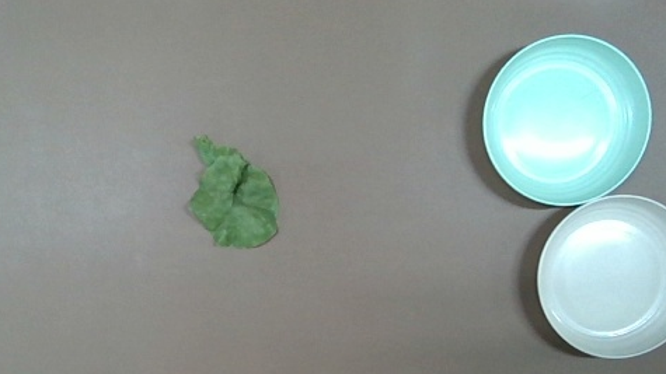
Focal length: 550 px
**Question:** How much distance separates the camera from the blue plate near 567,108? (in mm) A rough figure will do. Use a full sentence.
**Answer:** The estimated depth of the blue plate near 567,108 from the camera is 651 mm.

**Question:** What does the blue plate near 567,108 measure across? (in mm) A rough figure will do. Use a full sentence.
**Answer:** The width of the blue plate near 567,108 is 194 mm.

